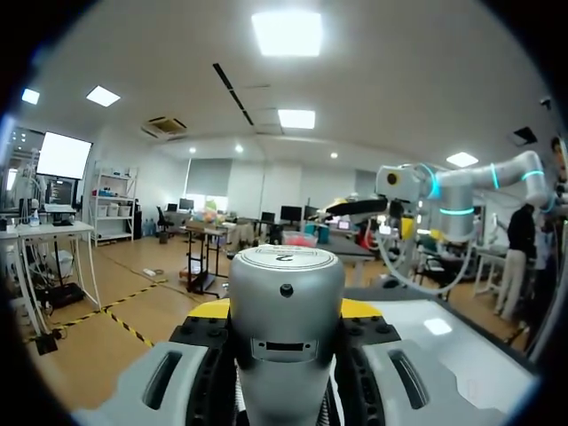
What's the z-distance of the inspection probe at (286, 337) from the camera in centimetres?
6.6
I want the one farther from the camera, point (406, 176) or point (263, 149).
point (263, 149)
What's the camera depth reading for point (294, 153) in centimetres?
451.4
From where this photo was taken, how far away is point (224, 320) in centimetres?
7.7
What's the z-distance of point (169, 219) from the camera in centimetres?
464.0
